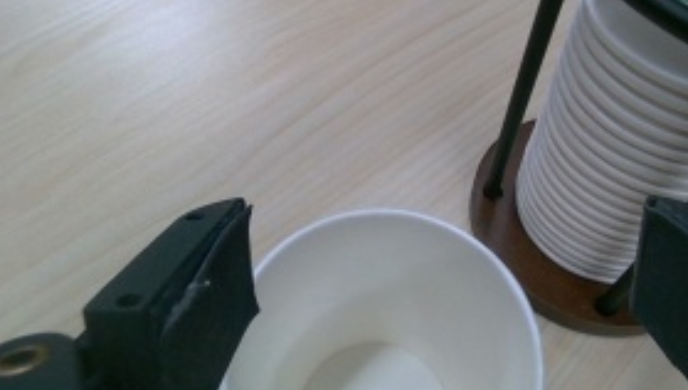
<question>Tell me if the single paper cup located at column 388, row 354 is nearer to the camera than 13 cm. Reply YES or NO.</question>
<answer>NO.</answer>
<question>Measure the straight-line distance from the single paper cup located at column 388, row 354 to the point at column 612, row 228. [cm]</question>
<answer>9 cm.</answer>
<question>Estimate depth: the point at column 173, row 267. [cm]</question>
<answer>7 cm.</answer>
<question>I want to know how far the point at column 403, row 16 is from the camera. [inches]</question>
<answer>12 in.</answer>
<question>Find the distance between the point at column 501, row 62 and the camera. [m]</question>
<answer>0.29 m.</answer>
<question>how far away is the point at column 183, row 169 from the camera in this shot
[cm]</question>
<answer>25 cm.</answer>
